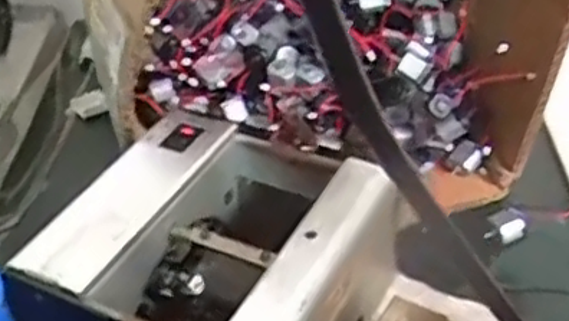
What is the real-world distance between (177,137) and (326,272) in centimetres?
11.2

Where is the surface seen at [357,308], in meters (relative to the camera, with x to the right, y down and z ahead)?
(0.033, 0.067, 0.370)

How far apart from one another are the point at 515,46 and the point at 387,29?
0.382ft

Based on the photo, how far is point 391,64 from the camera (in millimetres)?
543

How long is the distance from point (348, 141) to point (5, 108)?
0.954ft

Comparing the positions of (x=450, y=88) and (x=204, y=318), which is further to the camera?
(x=450, y=88)

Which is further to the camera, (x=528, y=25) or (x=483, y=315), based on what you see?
(x=528, y=25)

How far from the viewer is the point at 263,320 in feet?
0.97

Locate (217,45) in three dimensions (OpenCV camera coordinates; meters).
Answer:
(-0.048, -0.083, 0.584)

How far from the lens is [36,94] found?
2.229 ft

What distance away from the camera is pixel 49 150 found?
63.6 centimetres

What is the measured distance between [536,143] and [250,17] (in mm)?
214

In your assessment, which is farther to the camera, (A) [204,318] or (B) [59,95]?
(B) [59,95]

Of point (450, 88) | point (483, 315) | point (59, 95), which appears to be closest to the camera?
point (483, 315)

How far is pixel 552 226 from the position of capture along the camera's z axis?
516 millimetres

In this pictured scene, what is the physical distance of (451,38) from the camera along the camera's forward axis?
58.4cm

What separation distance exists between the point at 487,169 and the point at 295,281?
0.29 m

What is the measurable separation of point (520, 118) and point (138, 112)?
0.27m

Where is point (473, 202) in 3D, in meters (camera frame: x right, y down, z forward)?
(0.130, 0.029, 0.564)

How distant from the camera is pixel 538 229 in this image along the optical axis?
1.701 ft

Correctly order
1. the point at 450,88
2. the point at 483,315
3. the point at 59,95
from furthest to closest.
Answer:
the point at 59,95 → the point at 450,88 → the point at 483,315

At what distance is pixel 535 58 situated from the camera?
64.0 cm

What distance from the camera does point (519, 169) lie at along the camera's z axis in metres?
0.56
